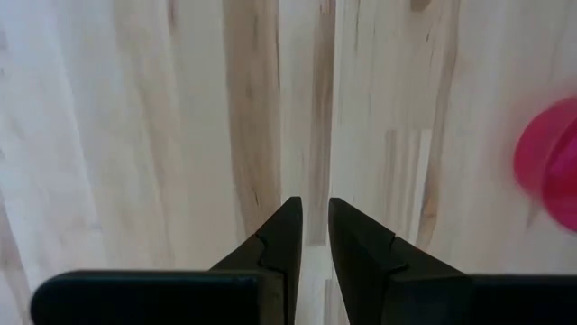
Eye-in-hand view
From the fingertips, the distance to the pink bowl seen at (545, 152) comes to twenty-three centimetres.
